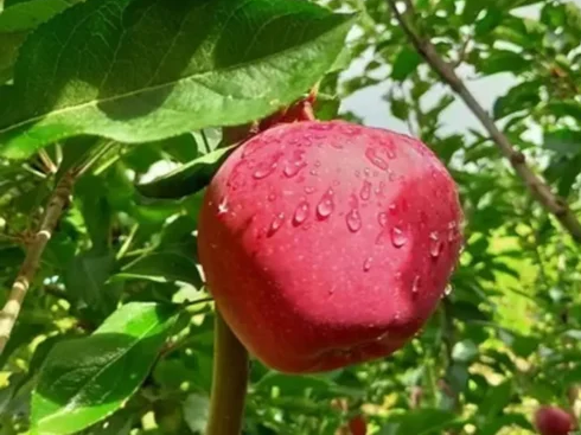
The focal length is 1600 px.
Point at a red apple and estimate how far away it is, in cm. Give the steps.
Position in the image: (329, 242)
Opposite edges: (215, 296), (452, 183)
Span in pixels = sqrt((452 - 215)**2 + (296 - 183)**2) = 263 px
Real span ~ 7.8 cm
Depth = focal length * real span / span in pixels = 1600 * 7.8 / 263 = 47.5 cm
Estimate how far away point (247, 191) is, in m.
0.472
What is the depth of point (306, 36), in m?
0.444
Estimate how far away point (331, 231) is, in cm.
47.3
